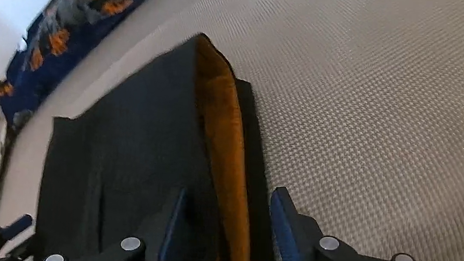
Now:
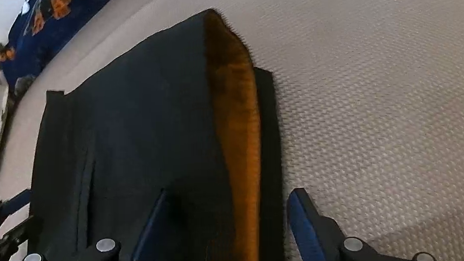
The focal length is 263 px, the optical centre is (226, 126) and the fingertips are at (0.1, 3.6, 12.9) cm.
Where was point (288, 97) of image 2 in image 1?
[265, 105]
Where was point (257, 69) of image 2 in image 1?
[238, 80]
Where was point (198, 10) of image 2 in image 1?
[189, 36]
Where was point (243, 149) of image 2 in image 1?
[230, 148]
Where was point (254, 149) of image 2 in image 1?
[239, 148]
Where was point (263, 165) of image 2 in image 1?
[247, 162]
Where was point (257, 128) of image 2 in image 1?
[241, 130]
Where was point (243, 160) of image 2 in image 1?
[231, 157]
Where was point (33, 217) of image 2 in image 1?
[36, 234]
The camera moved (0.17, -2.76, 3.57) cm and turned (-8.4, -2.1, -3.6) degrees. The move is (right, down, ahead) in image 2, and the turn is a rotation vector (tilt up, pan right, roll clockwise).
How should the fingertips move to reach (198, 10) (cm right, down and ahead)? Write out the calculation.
In image 1: (189, 36)
Lens distortion: too large to triangulate
Depth by eye: about 23.3 cm
Right of the camera: about -2.7 cm
Down from the camera: about -11.1 cm
Offset = (right, down, depth) - fingertips = (-2.7, -11.1, 23.3) - (0.1, 3.6, 12.9) = (-2.8, -14.7, 10.4) cm
Would the fingertips close on that exact spot? no
